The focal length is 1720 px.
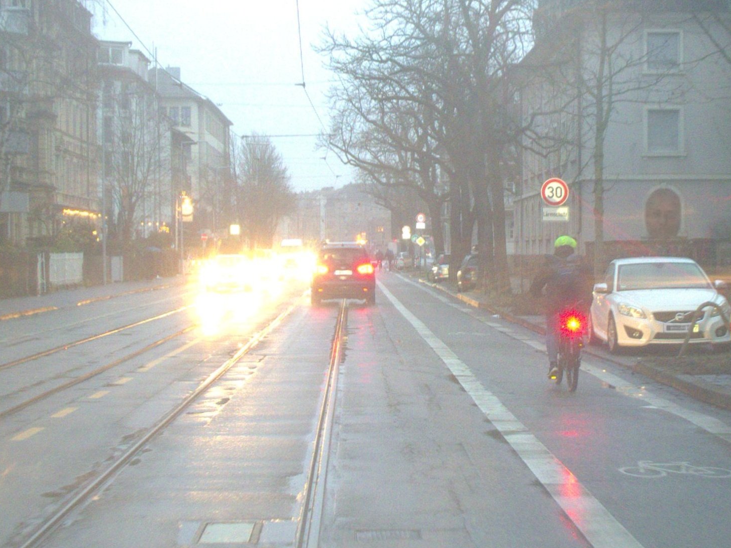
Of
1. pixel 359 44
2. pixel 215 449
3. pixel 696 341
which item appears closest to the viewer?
pixel 215 449

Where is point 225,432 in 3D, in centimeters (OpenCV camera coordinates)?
(-127, 144, 1573)

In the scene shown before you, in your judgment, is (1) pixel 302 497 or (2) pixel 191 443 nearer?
(1) pixel 302 497

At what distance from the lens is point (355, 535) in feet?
31.9

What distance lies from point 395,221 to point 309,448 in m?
23.4

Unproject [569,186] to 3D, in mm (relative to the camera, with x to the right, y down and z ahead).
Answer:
(4387, -1860, 36918)

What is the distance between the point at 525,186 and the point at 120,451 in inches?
942

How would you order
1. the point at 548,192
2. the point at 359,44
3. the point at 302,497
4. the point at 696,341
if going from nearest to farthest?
the point at 302,497, the point at 696,341, the point at 548,192, the point at 359,44

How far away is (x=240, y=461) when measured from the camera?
1320cm

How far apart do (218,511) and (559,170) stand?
2703 cm

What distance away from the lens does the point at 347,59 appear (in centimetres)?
5739

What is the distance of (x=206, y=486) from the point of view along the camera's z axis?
1169 cm

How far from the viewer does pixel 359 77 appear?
191 ft

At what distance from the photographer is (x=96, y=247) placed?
252ft

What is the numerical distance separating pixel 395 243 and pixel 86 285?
115ft

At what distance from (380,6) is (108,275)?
2325 centimetres

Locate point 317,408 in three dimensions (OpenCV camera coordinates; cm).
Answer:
(-49, 136, 1762)

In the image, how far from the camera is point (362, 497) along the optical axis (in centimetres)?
1122

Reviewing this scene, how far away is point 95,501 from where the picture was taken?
11310 millimetres

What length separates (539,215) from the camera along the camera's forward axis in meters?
37.0

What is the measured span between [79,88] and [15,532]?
59.0 m

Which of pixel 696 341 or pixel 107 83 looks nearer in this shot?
pixel 696 341

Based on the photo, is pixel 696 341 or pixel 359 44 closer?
pixel 696 341
